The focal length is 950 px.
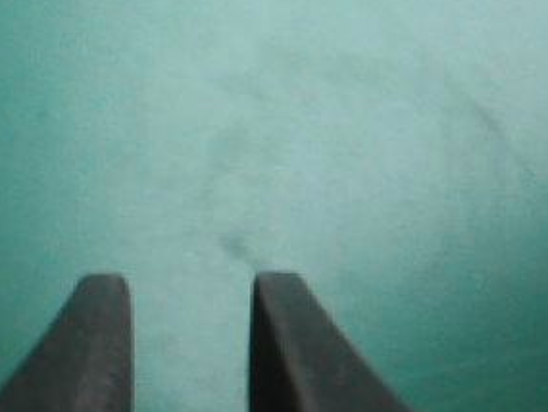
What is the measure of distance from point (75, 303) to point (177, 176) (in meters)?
0.186

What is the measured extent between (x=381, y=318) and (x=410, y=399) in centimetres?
2.4

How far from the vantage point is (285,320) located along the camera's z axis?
0.104 meters

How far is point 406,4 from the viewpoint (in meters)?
0.318

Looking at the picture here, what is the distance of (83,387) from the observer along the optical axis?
89 millimetres

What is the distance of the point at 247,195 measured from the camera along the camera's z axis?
0.293 metres

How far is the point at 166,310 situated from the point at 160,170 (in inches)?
1.66

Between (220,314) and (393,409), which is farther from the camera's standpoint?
(220,314)

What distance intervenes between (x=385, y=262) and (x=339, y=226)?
0.017 m

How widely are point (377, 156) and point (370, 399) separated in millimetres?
217

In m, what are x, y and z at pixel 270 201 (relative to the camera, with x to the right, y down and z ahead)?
(-0.001, -0.002, 0.294)

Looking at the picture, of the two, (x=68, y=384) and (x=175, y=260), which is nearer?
(x=68, y=384)

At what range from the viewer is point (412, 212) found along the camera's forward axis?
0.302 metres

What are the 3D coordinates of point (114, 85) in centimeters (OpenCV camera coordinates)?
(-5.0, -3.8, 29.4)

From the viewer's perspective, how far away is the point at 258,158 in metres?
0.297

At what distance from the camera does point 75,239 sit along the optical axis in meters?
0.281

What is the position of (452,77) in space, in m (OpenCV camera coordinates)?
(0.058, -0.042, 0.315)

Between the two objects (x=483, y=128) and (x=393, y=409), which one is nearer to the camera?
(x=393, y=409)

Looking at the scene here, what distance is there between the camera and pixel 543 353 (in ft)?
0.985

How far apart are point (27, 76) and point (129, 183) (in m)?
0.047

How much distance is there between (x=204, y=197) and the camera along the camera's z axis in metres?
0.291
